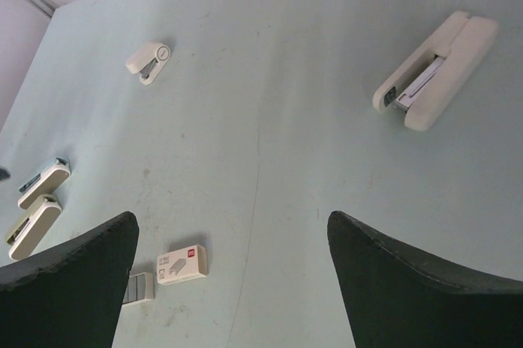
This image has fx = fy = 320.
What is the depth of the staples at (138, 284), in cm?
35.6
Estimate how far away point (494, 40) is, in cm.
26.9
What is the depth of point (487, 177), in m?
0.24
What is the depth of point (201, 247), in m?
0.34
